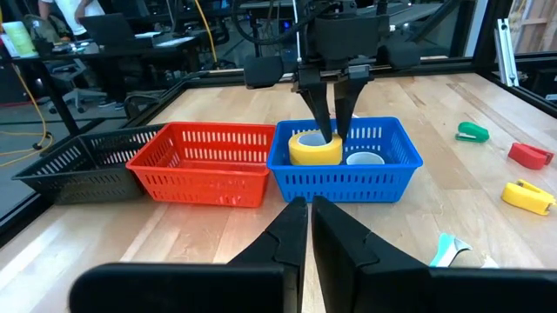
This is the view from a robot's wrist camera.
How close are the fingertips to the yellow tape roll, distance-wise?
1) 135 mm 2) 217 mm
2)
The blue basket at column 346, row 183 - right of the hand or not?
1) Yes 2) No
1)
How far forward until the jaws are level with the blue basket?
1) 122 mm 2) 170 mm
2)
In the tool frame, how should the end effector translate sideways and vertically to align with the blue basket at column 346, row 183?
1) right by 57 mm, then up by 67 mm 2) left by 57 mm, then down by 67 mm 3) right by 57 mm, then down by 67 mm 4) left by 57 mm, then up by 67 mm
3)
